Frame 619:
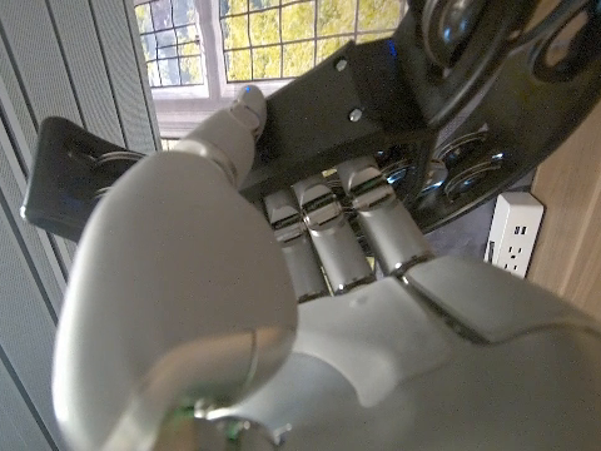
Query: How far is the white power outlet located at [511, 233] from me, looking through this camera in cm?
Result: ~52.1 centimeters
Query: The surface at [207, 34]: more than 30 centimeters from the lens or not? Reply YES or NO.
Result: YES
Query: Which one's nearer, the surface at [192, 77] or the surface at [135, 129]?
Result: the surface at [192, 77]
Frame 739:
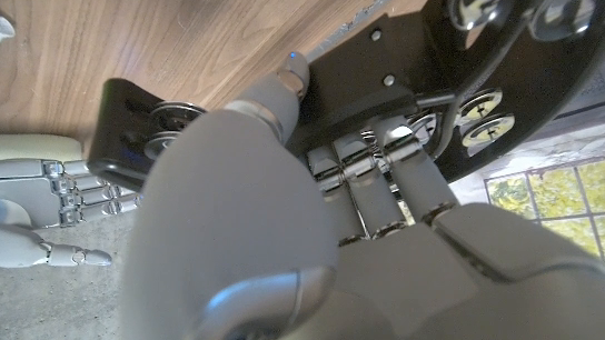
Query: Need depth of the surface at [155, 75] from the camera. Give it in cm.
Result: ~32.8 centimeters
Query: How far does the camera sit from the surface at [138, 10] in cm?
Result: ~24.4 centimeters
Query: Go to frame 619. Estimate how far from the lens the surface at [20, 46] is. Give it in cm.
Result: ~91.0 centimeters
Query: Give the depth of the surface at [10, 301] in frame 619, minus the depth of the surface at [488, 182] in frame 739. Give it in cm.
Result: 48.2 centimeters
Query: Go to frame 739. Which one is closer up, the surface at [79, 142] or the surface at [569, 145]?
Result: the surface at [569, 145]
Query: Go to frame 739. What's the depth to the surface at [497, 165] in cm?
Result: ~38.5 centimeters
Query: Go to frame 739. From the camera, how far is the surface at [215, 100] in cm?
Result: ~41.4 centimeters
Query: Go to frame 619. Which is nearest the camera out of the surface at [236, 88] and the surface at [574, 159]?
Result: the surface at [574, 159]
